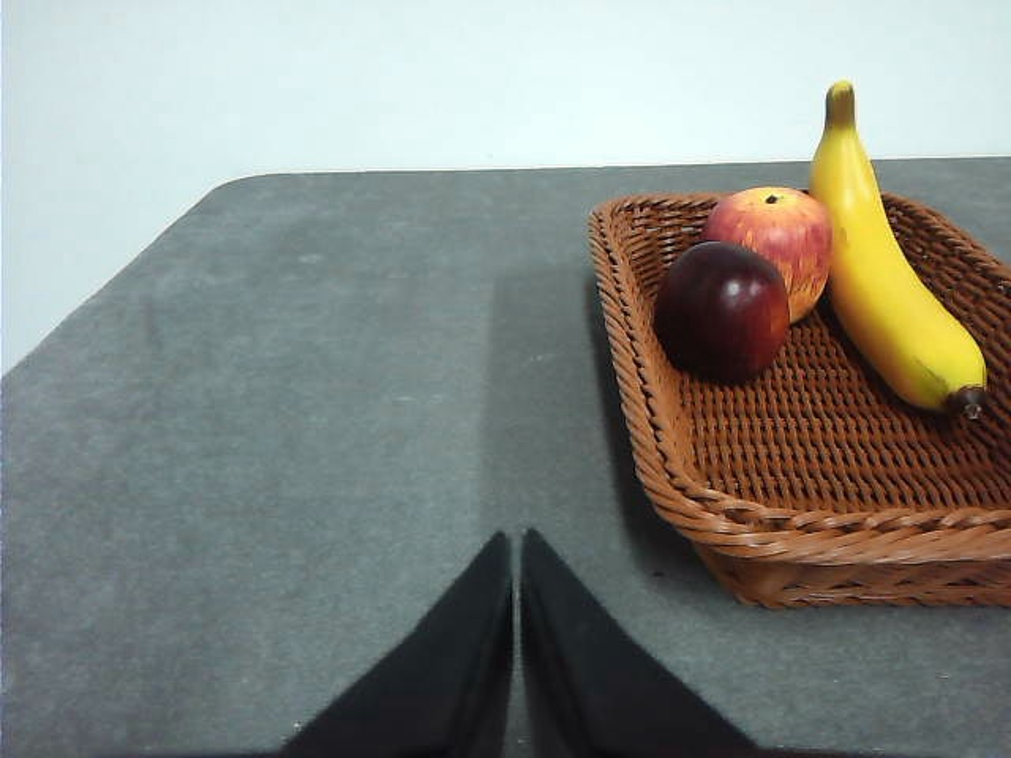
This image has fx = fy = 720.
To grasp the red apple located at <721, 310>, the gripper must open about 6.3 cm.
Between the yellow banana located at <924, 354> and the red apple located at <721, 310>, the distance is 8.6 cm.
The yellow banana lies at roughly 30.8 cm from the camera.
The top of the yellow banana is 11.6 cm above the table.
